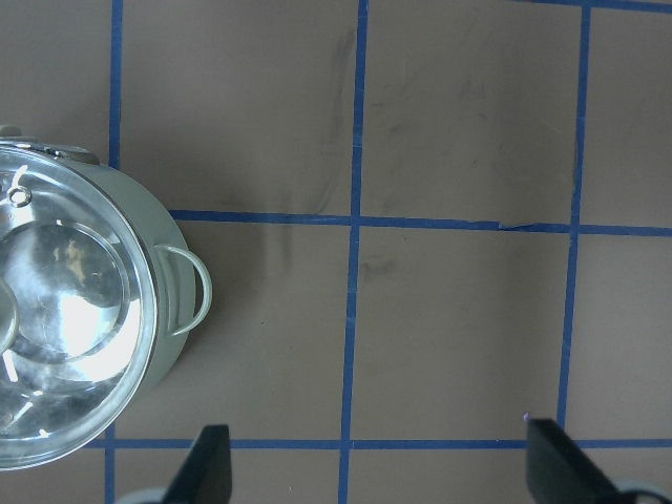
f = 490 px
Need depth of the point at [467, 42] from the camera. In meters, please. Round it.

Estimated at 0.50 m.

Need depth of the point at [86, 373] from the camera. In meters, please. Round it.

Estimated at 0.44 m.

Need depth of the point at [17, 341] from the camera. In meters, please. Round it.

Estimated at 0.43 m.

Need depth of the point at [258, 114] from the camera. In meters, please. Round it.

Estimated at 0.49 m.

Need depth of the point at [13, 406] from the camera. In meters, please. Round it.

Estimated at 0.41 m.

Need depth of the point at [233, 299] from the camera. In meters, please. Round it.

Estimated at 0.50 m.

